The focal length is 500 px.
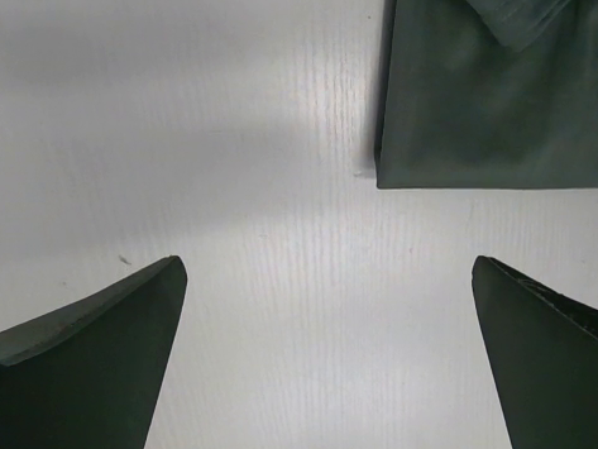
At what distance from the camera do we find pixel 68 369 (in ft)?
0.29

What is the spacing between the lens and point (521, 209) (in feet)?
0.98

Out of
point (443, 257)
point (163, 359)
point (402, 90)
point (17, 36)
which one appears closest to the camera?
point (163, 359)

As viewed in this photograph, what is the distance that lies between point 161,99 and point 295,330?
6.01 inches

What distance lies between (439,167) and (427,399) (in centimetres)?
16.8

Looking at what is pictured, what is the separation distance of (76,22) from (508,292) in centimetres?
21.4

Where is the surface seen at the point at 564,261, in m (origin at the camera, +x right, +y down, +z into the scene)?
(0.178, 0.025, 0.318)

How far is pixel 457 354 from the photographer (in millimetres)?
328

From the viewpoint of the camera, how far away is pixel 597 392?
76mm

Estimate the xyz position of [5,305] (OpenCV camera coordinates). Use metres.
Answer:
(-0.154, 0.042, 0.263)

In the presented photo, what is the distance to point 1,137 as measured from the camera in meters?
0.23

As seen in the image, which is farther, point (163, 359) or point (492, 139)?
point (492, 139)

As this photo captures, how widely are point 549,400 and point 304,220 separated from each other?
0.626 ft

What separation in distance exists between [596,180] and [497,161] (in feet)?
0.23

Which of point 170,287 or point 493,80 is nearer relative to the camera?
point 170,287

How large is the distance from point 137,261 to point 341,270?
4.50 inches

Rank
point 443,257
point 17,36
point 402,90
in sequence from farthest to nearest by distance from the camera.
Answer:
1. point 443,257
2. point 402,90
3. point 17,36

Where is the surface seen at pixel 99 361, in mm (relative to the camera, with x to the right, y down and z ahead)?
(-40, 27, 99)

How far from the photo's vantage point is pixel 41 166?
242 mm

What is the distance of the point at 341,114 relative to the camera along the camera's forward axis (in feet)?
0.85

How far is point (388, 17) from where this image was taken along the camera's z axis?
244 mm

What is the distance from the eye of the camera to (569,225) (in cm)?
30.9
